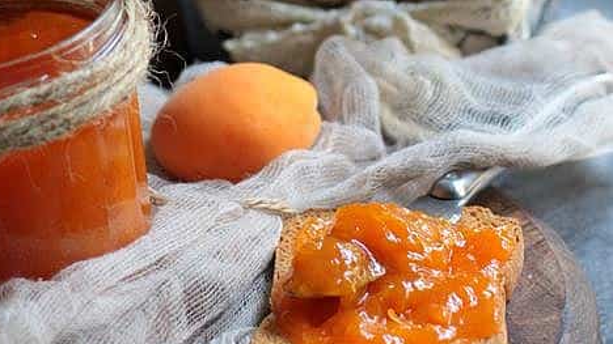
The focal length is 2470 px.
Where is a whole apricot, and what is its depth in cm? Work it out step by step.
Position in the image: (233, 122)
Edges: (152, 145), (315, 97)
Span in pixels = √((315 - 152)² + (145 - 97)²) = 170 px
Real span ≈ 5.0 cm
Distance from the camera = focal length × real span / span in pixels = 2470 × 5.0 / 170 = 72.6 cm
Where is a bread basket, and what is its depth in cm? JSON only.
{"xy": [431, 3], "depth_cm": 79.3}
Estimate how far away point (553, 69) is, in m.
0.767
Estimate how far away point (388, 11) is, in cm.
78.6
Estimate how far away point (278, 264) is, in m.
0.691
